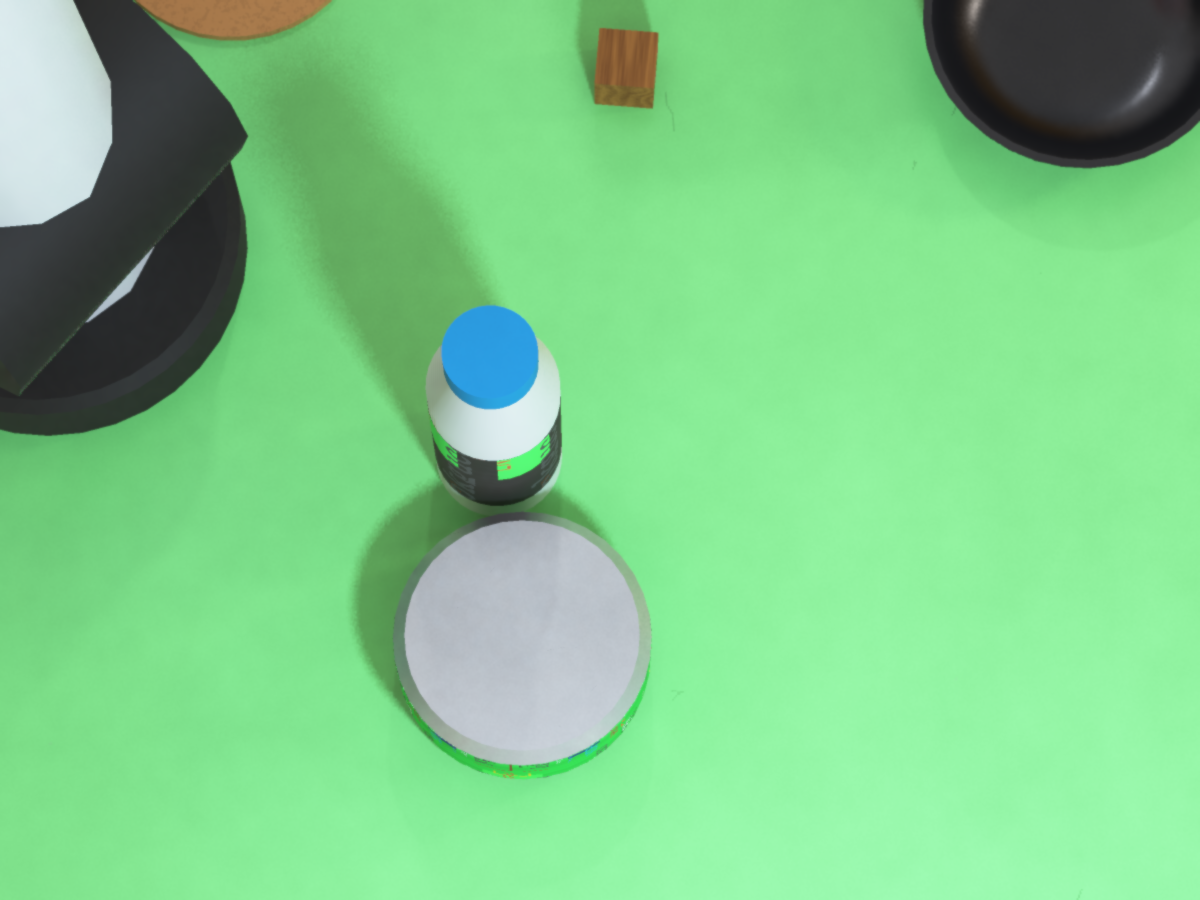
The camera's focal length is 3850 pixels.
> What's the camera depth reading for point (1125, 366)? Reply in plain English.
1.32 metres.
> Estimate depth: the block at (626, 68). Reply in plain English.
Around 1.32 metres.
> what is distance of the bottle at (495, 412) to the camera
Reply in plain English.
Roughly 1.20 metres from the viewpoint.
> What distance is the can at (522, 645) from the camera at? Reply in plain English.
It's 1.26 metres away.
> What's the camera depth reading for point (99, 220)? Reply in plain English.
Maybe 1.20 metres.
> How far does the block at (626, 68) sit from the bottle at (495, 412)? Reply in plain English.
approx 0.18 metres
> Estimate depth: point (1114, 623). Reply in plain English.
Point (1114, 623) sits about 1.30 metres away.
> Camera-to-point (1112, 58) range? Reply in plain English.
Maybe 1.34 metres.
